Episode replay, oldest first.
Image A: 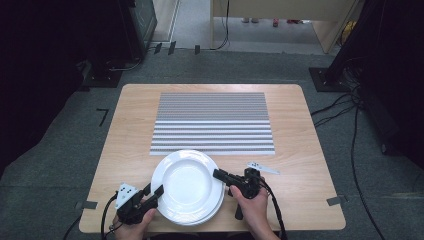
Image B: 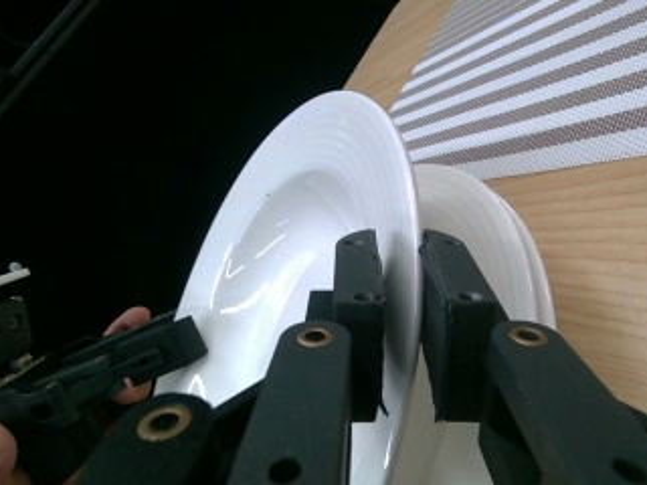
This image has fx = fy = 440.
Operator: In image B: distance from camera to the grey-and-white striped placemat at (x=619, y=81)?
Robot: Roughly 0.181m.
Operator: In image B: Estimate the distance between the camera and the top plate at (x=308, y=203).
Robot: Roughly 0.211m.
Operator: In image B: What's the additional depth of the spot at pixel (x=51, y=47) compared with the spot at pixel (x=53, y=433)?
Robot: Roughly 0.712m.
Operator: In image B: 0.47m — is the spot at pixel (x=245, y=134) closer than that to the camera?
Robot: No.
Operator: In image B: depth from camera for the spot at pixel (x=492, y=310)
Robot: Roughly 0.071m.
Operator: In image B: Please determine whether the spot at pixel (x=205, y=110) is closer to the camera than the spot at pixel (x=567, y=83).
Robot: No.
